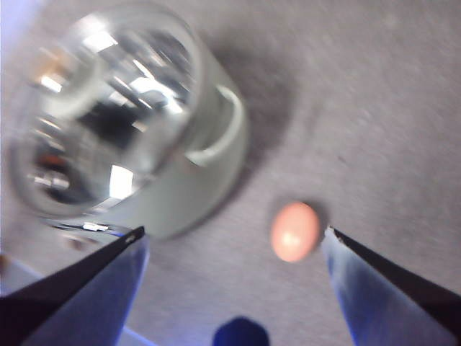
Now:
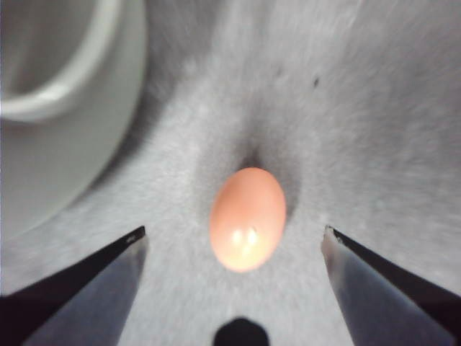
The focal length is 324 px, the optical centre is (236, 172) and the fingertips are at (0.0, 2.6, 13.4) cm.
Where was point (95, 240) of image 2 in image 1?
[207, 247]
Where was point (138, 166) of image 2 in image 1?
[235, 206]
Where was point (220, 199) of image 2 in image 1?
[277, 221]
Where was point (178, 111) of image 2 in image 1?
[261, 176]
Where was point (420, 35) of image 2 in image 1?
[405, 135]
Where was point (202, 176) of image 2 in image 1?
[271, 212]
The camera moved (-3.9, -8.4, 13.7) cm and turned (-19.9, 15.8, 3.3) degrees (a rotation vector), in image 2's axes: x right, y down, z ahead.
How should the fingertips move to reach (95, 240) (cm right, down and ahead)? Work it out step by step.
In image 1: (207, 247)
Lens distortion: small
Without the rotation = (207, 247) rotated by (19.9, -15.8, -3.3) degrees = (114, 138)
Disparity in y = 138 - 240 = -102 px
Pixels from centre = 138 - 172 = -34 px
Depth = (focal length * move down - pixels from centre * move ahead) / disparity = (324 * (-8.4) - (-34) * 13.7) / (-102) = (-2721.6 - (-465.8)) / (-102) = -2255.8 / (-102) = 22.1 cm
Right of the camera = (x - centre x) * depth / focal length = (95 - 236) * 22.1 / 324 = -9.6 cm
Down from the camera = (y - centre y) * depth / focal length = (240 - 172) * 22.1 / 324 = 4.6 cm
From the fingertips = (right, down, depth) - fingertips = (-9.6, 4.6, 22.1) - (0.0, 2.6, 13.4) = (-9.6, 2.0, 8.7) cm
If I closed now, would that point be between the fingertips? no
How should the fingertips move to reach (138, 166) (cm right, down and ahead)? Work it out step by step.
In image 1: (235, 206)
Lens distortion: small
Without the rotation = (235, 206) rotated by (19.9, -15.8, -3.3) degrees = (140, 93)
Disparity in y = 93 - 166 = -73 px
Pixels from centre = 93 - 172 = -79 px
Depth = (focal length * move down - pixels from centre * move ahead) / disparity = (324 * (-8.4) - (-79) * 13.7) / (-73) = (-2721.6 - (-1082.3)) / (-73) = -1639.3 / (-73) = 22.5 cm
Right of the camera = (x - centre x) * depth / focal length = (138 - 236) * 22.5 / 324 = -6.8 cm
Down from the camera = (y - centre y) * depth / focal length = (166 - 172) * 22.5 / 324 = -0.4 cm
From the fingertips = (right, down, depth) - fingertips = (-6.8, -0.4, 22.5) - (0.0, 2.6, 13.4) = (-6.8, -3.0, 9.1) cm
If I closed now, would that point be between the fingertips? no
